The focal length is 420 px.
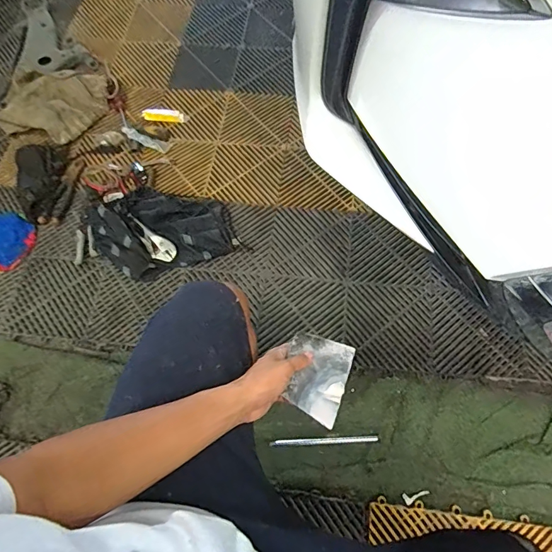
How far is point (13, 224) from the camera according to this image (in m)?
1.102

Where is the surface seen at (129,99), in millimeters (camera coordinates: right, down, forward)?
(-423, -516, 1263)

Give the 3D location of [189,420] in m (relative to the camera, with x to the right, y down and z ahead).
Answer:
(-0.101, 0.173, 0.512)

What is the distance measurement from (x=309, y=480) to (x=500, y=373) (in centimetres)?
45.9

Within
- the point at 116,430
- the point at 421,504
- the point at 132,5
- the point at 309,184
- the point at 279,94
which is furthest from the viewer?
the point at 132,5

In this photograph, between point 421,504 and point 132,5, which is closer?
point 421,504

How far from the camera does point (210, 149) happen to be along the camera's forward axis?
3.895 feet

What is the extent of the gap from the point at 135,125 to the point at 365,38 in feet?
3.075

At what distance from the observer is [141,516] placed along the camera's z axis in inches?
17.94

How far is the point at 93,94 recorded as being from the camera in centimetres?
127.3

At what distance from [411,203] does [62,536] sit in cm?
51.5

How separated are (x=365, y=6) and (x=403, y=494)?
0.822 m

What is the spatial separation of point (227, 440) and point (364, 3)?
0.558m

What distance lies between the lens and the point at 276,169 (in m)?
1.154

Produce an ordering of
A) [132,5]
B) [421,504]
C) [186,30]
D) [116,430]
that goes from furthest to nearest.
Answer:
[132,5] > [186,30] > [421,504] > [116,430]

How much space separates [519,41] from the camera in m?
0.472

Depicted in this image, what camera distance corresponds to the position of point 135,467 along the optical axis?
0.457m

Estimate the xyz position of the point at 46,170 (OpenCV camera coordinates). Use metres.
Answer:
(-0.600, -0.280, 1.162)

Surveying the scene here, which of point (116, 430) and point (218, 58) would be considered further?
point (218, 58)

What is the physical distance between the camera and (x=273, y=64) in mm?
1299

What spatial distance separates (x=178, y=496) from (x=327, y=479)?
410 mm

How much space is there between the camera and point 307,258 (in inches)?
40.20

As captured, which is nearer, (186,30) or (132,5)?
(186,30)
